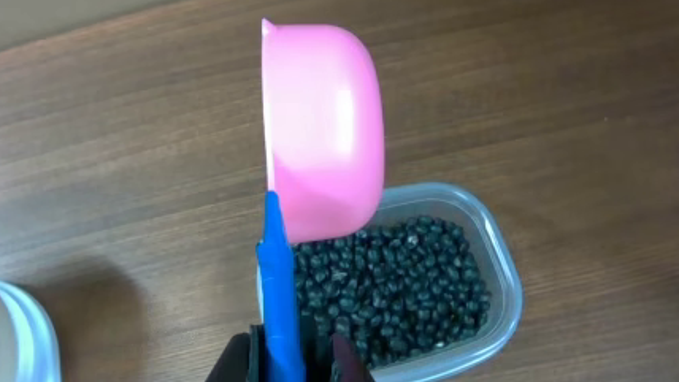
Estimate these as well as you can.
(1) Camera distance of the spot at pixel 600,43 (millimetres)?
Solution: 470
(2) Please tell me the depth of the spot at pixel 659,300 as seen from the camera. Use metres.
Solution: 0.39
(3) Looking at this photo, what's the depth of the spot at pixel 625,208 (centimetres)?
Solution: 42
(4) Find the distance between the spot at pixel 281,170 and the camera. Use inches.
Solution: 5
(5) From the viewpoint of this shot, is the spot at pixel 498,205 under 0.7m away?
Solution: yes
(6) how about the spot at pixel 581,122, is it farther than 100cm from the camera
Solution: no
